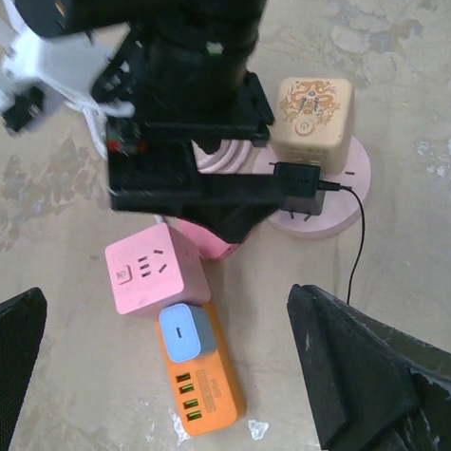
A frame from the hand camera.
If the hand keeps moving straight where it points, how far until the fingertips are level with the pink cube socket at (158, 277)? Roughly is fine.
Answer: Counting only the direction the gripper points, the pink cube socket at (158, 277) is ahead of the jaw tips by 10 cm.
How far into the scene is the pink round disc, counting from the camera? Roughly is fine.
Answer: The scene depth at the pink round disc is 34 cm.
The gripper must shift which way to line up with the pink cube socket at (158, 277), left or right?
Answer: Relative to my fingers, the pink cube socket at (158, 277) is on my left.
